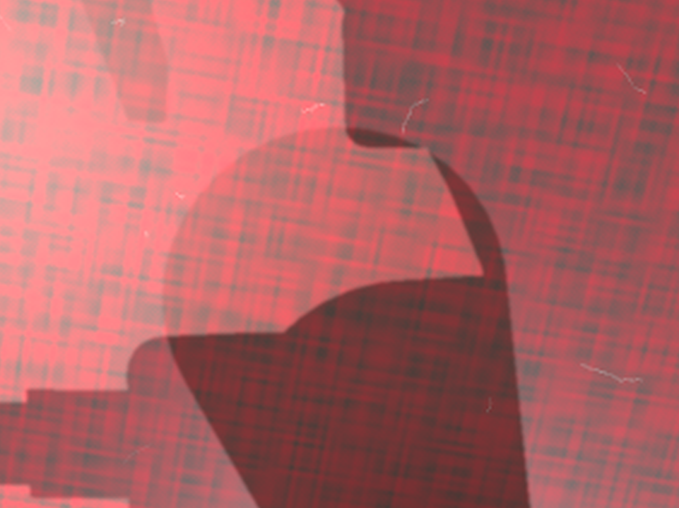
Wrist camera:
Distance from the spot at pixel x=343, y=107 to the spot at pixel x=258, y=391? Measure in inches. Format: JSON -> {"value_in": 2.6}
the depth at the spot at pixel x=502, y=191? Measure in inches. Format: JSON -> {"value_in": 7.5}
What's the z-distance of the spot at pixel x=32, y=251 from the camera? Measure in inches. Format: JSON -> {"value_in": 7.0}
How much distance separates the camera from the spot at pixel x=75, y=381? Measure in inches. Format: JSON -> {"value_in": 7.2}
